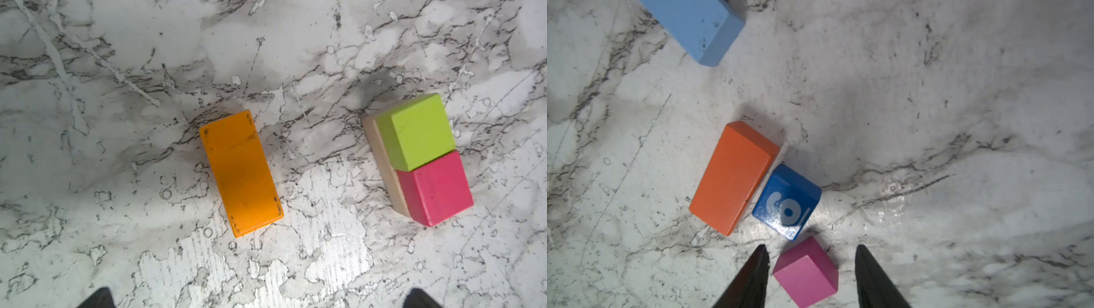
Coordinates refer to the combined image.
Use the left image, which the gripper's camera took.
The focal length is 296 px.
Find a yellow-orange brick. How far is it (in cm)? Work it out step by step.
Position in the image: (241, 172)
Opposite edges: (216, 182), (268, 164)
Span in the image = sqrt((268 - 216)^2 + (182 - 164)^2) = 55 px
True span: about 2.8 cm
Depth = focal length * true span / span in the image = 296 * 2.8 / 55 = 15.1 cm
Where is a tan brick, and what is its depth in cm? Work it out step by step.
Position in the image: (383, 169)
Opposite edges: (368, 116), (400, 213)
Span in the image = sqrt((400 - 368)^2 + (213 - 116)^2) = 102 px
True span: about 5.9 cm
Depth = focal length * true span / span in the image = 296 * 5.9 / 102 = 17.1 cm
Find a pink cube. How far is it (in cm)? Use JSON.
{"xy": [437, 187], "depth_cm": 15.6}
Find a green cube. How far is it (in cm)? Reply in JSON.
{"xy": [416, 137], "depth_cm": 15.4}
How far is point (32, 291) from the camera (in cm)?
15.4
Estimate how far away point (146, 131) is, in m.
0.162
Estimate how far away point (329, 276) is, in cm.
18.0
